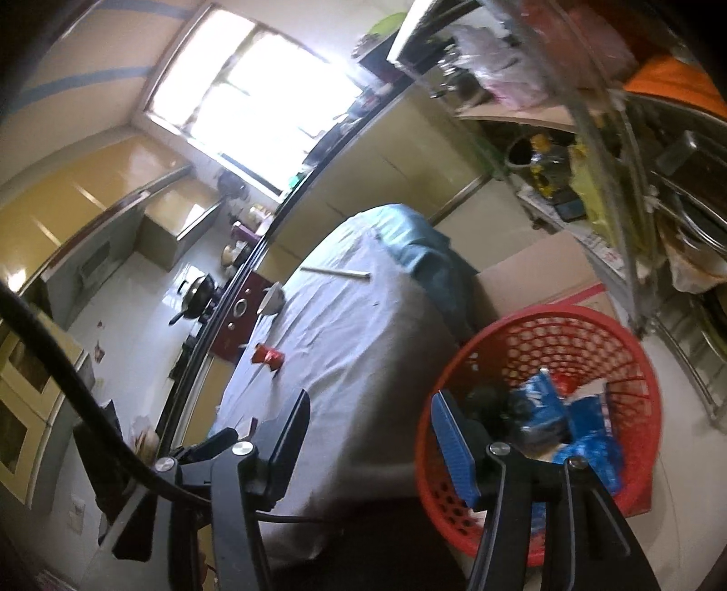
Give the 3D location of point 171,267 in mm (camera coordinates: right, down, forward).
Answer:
(-1374, -369, 1586)

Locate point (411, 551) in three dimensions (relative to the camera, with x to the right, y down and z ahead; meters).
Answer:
(0.050, 0.262, 0.235)

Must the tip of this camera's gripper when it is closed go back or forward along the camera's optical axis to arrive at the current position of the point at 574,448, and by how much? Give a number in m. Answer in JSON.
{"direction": "forward", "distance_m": 0.038}

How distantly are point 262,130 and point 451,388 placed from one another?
7.538 ft

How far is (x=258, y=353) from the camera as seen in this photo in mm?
553

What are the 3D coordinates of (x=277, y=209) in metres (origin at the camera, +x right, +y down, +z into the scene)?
(-0.717, -0.888, 2.032)

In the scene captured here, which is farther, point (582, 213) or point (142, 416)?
point (142, 416)

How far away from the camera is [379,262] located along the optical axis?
41.9 centimetres

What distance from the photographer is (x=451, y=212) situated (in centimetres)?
157.0

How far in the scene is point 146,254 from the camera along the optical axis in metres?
1.46

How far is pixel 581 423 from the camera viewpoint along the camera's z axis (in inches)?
7.47

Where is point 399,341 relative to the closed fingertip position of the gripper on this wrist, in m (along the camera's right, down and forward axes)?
(0.035, -0.013, 0.181)

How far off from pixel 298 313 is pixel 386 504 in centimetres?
50.4

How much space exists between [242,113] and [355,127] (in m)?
1.12

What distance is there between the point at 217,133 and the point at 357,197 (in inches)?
56.01

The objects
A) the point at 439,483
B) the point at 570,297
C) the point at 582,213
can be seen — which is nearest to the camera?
the point at 439,483

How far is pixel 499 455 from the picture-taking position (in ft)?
0.24

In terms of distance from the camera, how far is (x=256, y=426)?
51.3 centimetres

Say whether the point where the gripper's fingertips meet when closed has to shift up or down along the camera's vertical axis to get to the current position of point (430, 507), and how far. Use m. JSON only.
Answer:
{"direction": "down", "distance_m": 0.140}

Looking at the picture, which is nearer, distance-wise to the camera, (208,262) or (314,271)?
(314,271)

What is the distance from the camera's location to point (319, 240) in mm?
1703

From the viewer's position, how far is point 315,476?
29.2 centimetres

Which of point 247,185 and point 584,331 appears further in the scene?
point 247,185

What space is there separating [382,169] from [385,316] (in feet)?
4.43

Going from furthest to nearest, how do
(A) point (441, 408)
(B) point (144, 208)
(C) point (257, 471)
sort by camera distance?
(B) point (144, 208)
(A) point (441, 408)
(C) point (257, 471)

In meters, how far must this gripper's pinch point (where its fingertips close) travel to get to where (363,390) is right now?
0.18

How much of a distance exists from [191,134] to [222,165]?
1.538 feet
